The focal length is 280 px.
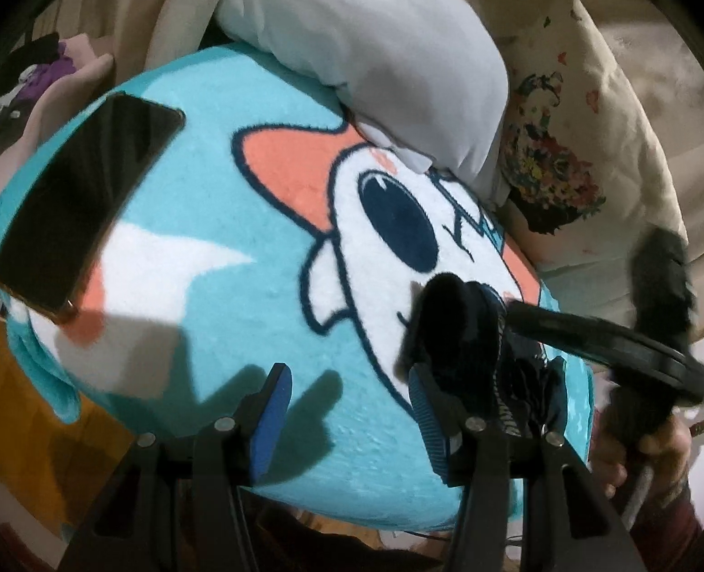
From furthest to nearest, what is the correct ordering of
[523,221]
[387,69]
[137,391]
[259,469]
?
1. [523,221]
2. [387,69]
3. [137,391]
4. [259,469]

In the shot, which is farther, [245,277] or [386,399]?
[386,399]

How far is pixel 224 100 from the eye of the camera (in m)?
0.17

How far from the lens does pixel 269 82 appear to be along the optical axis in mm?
212

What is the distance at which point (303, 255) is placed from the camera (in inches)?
6.85

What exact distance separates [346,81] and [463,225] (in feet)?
0.69

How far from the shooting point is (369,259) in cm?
20.3

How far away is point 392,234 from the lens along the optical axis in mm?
232

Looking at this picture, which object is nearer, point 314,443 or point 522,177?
point 314,443

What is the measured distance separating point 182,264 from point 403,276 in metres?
0.16

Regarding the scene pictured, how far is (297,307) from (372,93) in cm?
21.6

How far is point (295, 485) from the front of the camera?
0.409ft

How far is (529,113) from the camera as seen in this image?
230 millimetres

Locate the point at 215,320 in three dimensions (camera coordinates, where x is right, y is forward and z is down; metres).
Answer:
(-0.071, 0.133, 0.017)

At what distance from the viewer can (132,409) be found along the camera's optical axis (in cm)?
9.4

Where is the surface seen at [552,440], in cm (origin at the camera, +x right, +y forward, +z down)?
(6.3, 6.0, 4.7)

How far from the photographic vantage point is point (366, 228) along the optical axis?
0.701 feet

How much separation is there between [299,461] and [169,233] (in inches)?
5.73

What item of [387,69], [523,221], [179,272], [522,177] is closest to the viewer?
[179,272]

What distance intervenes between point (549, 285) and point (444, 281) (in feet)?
1.43

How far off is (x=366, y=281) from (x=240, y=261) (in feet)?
0.28

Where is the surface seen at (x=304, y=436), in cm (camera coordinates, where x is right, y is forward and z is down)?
(-2.7, 13.8, 8.4)

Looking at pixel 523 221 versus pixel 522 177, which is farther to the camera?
pixel 523 221
